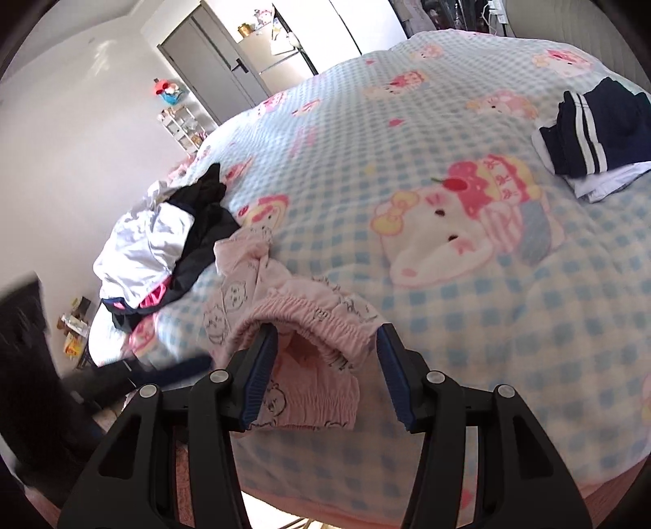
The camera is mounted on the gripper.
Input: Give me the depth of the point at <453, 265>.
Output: 21 cm
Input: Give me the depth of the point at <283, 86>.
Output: 184 cm
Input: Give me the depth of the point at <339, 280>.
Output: 26 cm
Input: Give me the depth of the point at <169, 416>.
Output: 6 cm
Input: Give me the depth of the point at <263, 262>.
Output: 30 cm
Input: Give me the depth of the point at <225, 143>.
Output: 105 cm
